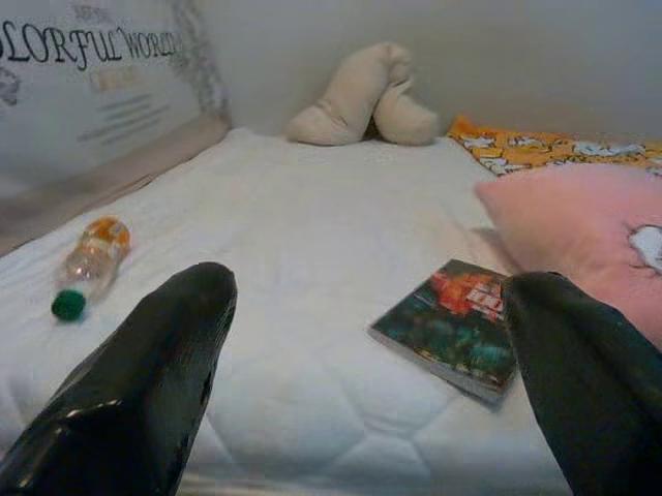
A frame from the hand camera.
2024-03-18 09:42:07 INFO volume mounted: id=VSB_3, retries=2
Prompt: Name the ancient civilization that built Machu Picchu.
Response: The Inca

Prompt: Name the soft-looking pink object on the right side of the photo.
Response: A pink pillow

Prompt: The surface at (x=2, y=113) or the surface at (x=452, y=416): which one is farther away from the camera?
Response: The surface at (x=2, y=113).

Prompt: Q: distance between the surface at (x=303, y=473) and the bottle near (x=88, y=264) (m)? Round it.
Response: Roughly 0.34m.

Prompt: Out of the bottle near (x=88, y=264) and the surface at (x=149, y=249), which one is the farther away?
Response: The surface at (x=149, y=249).

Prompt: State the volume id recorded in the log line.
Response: The volume id is VSB_3.

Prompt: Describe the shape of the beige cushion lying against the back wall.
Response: It is a long, rounded tube bent into an upside-down V.

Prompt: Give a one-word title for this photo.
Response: Bed

